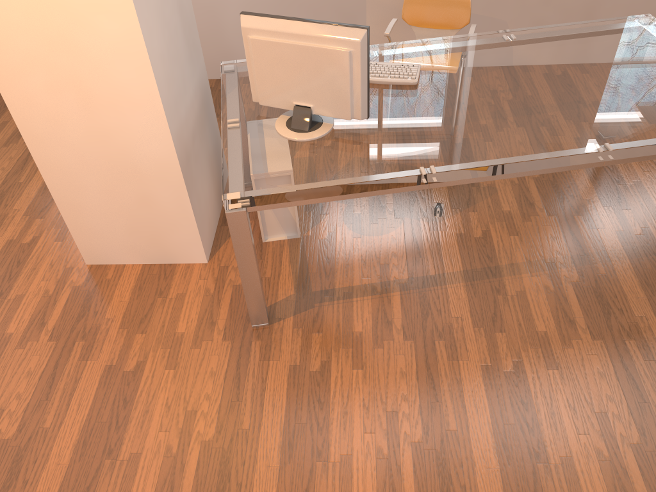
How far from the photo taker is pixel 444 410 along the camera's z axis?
7.30 ft

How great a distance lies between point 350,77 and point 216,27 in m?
2.23

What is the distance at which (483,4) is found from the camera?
3809mm

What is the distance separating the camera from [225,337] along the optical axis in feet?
8.31

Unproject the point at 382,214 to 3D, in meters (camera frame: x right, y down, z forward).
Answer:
(0.30, -0.17, 3.07)

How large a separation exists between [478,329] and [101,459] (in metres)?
1.62

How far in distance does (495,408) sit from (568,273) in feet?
2.78

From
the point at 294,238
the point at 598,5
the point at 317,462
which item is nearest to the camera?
the point at 317,462

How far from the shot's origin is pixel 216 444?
2.17 m

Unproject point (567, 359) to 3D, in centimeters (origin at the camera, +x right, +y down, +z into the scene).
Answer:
(100, 47, 236)

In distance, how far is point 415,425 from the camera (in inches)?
86.0

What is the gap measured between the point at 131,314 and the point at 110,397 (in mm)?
438

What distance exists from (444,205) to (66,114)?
1896mm

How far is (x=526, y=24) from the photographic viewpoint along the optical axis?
389 centimetres

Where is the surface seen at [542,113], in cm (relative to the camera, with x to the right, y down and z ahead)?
(88, -54, 234)

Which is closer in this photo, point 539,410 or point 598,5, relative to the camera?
point 539,410

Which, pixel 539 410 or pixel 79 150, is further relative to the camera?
pixel 79 150

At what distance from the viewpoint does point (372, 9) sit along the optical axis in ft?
12.7

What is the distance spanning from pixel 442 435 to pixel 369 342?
505mm

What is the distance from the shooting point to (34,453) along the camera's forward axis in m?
2.18

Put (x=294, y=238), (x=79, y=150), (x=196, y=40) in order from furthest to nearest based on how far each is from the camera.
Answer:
(x=294, y=238) → (x=196, y=40) → (x=79, y=150)

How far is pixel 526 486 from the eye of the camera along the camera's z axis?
2.00 meters

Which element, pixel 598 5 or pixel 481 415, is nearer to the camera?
pixel 481 415
